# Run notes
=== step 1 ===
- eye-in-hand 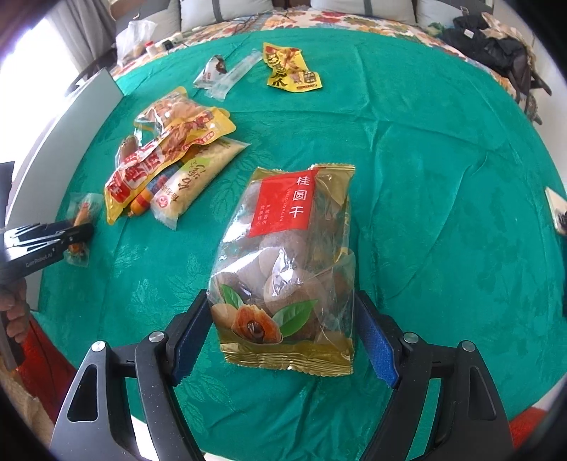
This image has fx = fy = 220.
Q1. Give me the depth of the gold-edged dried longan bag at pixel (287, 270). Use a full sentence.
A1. The gold-edged dried longan bag at pixel (287, 270) sits 3.5 inches from the camera.

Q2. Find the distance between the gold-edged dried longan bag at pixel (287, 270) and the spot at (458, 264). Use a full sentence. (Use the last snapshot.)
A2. A string stretched from the gold-edged dried longan bag at pixel (287, 270) to the spot at (458, 264) would measure 5.7 inches.

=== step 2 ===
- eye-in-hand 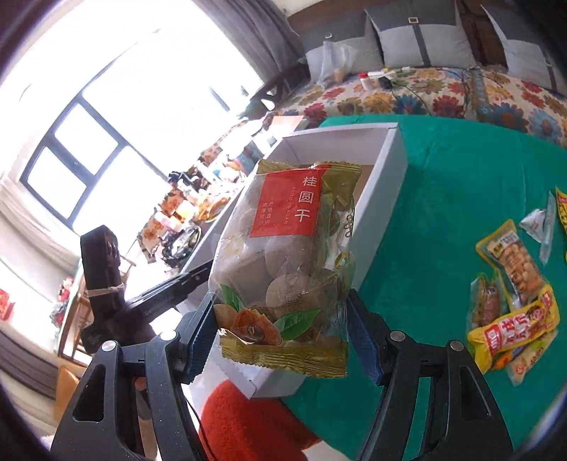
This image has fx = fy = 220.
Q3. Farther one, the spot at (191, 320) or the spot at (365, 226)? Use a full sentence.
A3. Of the spot at (191, 320) and the spot at (365, 226), the more distant from the viewpoint is the spot at (365, 226).

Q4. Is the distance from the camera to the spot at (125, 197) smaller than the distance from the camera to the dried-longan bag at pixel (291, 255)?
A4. No

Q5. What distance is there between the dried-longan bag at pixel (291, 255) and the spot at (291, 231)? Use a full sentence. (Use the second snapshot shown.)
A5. The segment joining the dried-longan bag at pixel (291, 255) and the spot at (291, 231) has a length of 0.4 inches.

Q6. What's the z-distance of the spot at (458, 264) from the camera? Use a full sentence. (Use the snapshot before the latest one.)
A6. From the lens, the spot at (458, 264) is about 5.1 inches away.

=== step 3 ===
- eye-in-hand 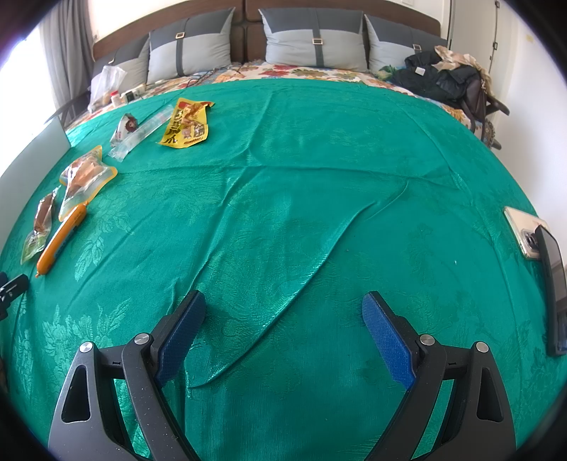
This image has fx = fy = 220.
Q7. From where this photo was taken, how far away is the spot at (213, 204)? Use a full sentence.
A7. The distance between the lens and the spot at (213, 204) is 6.5 inches.

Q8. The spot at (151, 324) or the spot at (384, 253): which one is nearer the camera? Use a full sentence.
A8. Between the spot at (151, 324) and the spot at (384, 253), the one that comes first in depth is the spot at (151, 324).

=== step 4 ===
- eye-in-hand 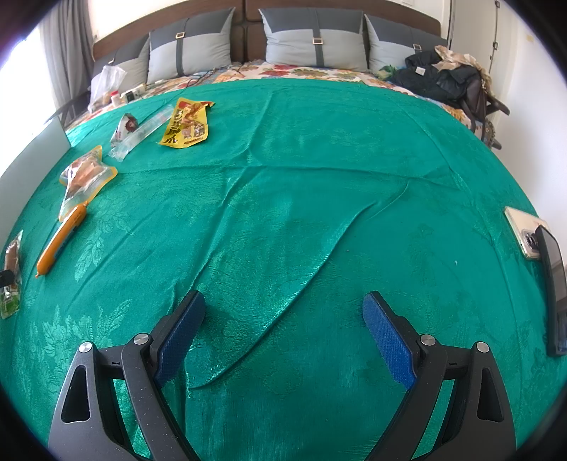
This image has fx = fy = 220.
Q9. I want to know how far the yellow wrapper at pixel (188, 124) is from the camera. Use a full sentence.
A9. In camera coordinates, the yellow wrapper at pixel (188, 124) has a depth of 9.5 inches.

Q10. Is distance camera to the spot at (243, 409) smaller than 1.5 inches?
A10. No

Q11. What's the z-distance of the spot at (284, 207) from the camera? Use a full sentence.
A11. Along the camera's viewing axis, the spot at (284, 207) is 6.3 inches out.

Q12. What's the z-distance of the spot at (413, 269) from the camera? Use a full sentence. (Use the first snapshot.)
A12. The distance between the lens and the spot at (413, 269) is 5.3 inches.

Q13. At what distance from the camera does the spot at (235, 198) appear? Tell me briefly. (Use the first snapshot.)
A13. The depth at the spot at (235, 198) is 7.0 inches.

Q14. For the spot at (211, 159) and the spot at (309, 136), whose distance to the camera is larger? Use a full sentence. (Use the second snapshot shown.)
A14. Comparing the spot at (309, 136) and the spot at (211, 159), the more distant object is the spot at (211, 159).

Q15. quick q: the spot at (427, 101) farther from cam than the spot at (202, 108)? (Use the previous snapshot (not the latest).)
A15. Yes

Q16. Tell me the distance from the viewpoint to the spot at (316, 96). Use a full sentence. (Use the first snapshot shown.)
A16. The camera sees the spot at (316, 96) at a depth of 8.5 inches.

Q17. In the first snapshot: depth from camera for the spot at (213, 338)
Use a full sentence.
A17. The photo places the spot at (213, 338) at a depth of 5.4 inches.

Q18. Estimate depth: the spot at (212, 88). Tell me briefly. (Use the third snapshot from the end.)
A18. The depth at the spot at (212, 88) is 104.9 inches.

